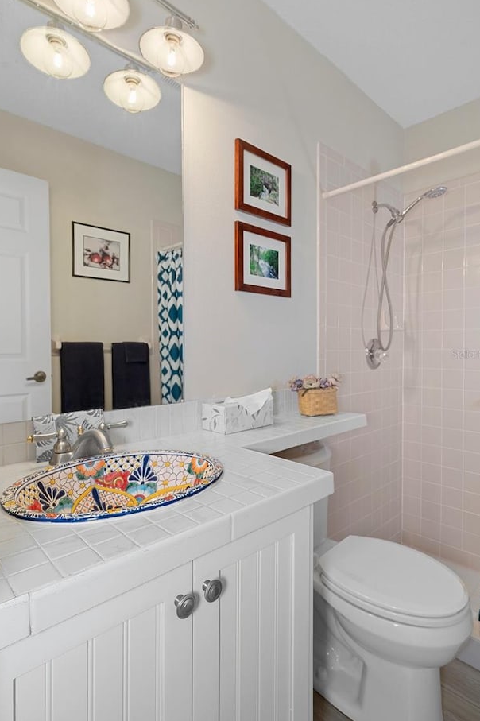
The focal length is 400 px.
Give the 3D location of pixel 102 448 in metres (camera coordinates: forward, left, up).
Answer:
(1.03, 0.35, -0.22)

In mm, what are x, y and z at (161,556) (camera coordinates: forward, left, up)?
(632, 122, -307)

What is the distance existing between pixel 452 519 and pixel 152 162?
235cm

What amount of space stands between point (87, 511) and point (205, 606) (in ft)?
1.20

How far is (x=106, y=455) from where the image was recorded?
103 centimetres

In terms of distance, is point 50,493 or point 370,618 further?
point 370,618

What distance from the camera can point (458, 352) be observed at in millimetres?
2226

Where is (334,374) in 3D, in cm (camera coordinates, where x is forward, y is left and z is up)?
(176, -42, -6)

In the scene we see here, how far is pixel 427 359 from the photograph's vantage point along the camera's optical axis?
2.36m

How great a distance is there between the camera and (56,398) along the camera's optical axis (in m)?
1.08

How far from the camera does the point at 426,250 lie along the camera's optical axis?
2.35 m

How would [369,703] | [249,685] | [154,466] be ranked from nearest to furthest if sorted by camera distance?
[249,685]
[154,466]
[369,703]

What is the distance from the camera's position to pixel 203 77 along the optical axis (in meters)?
1.37

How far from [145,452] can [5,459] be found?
34cm

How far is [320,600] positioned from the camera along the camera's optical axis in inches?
53.0

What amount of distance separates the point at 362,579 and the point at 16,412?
1.10 meters

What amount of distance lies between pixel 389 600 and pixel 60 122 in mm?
1586

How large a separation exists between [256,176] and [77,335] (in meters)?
0.94

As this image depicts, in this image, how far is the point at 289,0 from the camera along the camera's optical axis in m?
1.56

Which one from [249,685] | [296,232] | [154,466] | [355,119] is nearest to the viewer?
[249,685]

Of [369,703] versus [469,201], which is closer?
[369,703]

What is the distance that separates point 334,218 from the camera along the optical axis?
6.39ft
